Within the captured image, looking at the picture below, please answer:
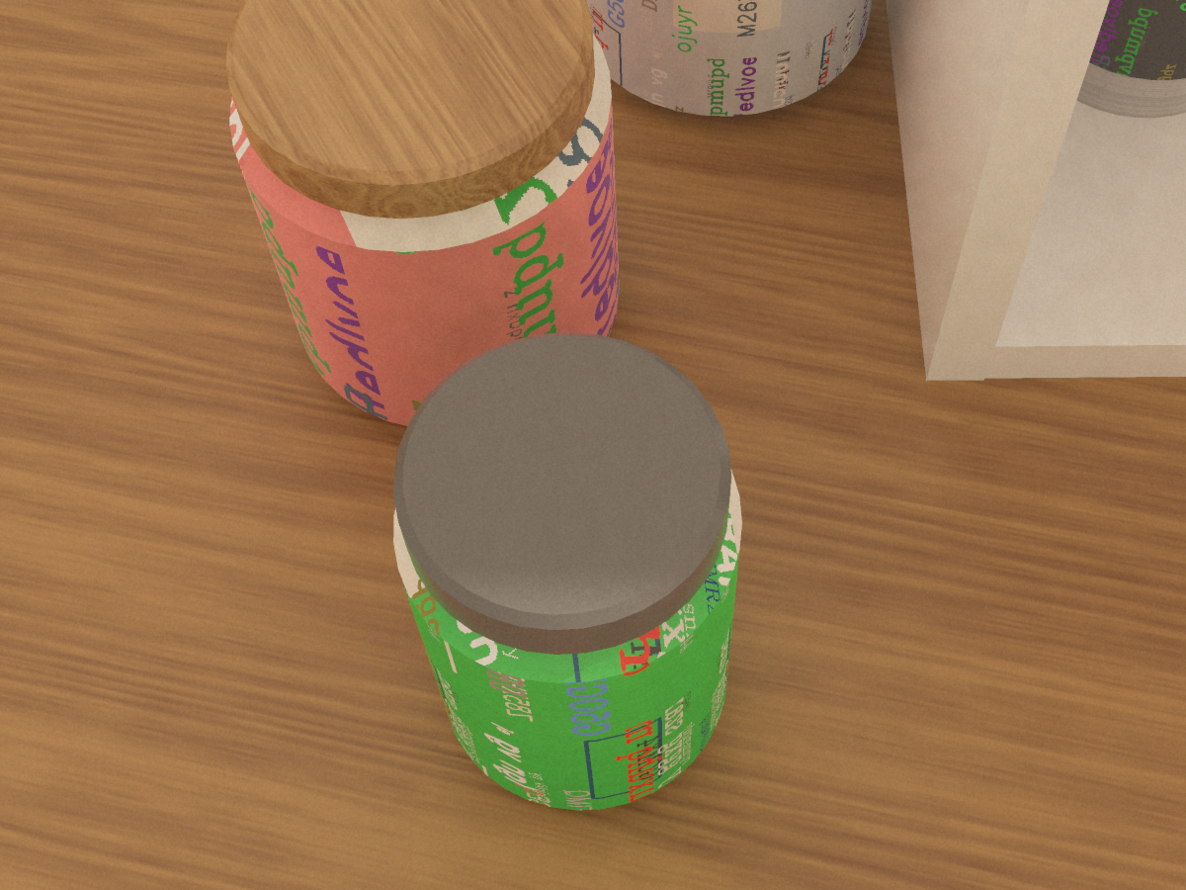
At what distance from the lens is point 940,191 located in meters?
0.390

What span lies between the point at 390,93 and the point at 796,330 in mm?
138

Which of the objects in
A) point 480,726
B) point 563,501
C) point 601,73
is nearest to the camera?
point 563,501

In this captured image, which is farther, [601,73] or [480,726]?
[601,73]

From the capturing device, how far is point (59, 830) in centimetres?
36.2

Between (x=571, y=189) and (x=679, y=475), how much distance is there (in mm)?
90

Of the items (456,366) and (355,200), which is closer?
(355,200)

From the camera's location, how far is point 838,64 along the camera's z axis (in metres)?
0.454

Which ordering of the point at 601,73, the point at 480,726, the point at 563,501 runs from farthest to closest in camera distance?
the point at 601,73 → the point at 480,726 → the point at 563,501

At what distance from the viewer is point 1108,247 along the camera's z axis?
1.356ft

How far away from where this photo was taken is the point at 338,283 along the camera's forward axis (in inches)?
13.99

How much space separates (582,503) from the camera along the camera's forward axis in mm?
282

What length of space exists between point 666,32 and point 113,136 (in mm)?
166

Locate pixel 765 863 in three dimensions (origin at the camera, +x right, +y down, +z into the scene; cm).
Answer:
(3.8, 9.3, 35.2)

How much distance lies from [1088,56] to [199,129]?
0.864ft

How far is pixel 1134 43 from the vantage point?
1.352 ft

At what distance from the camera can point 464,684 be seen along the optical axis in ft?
1.009

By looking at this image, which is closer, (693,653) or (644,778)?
(693,653)

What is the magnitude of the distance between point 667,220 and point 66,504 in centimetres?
17.7

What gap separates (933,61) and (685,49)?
2.74 inches

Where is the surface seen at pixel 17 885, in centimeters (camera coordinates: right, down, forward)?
(-12.9, 9.9, 35.6)

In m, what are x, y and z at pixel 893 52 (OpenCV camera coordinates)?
(0.088, -0.115, 0.464)

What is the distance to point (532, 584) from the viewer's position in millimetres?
275
